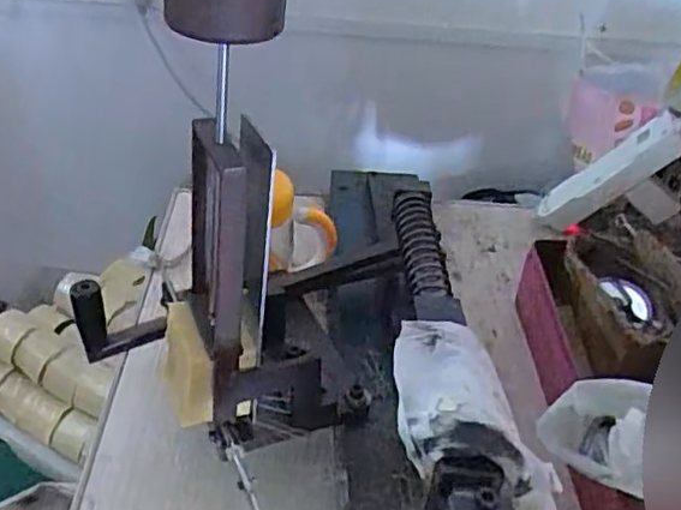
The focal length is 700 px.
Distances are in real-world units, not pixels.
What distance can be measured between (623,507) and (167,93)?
99.0cm

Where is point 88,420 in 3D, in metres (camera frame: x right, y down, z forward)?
(-0.271, 0.176, 0.751)

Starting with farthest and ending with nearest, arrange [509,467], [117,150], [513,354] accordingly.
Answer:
[117,150]
[513,354]
[509,467]

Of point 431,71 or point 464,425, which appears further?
point 431,71

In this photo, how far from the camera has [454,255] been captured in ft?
2.377

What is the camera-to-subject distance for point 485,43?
1.100 m

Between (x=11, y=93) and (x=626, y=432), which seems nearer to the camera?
(x=626, y=432)

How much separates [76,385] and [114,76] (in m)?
0.679

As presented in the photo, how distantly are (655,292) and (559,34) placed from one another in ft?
1.767

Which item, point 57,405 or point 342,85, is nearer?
point 57,405

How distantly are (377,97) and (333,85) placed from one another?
0.083 m

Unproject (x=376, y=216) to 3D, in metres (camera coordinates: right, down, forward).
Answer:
(0.033, -0.038, 0.669)

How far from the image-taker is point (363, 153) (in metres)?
1.257

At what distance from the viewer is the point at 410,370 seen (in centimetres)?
39.6

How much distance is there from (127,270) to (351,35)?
0.520 metres

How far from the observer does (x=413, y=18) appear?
1.054m

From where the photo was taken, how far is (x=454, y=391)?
15.00 inches

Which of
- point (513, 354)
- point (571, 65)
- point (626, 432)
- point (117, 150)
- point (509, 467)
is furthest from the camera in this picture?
point (117, 150)

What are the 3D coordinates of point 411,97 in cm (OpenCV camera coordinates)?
(12.6, -28.4, 124.6)

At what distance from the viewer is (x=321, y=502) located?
1.685 ft

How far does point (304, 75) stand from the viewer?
1.232 m

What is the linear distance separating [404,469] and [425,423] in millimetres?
110

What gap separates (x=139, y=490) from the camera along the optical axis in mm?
503
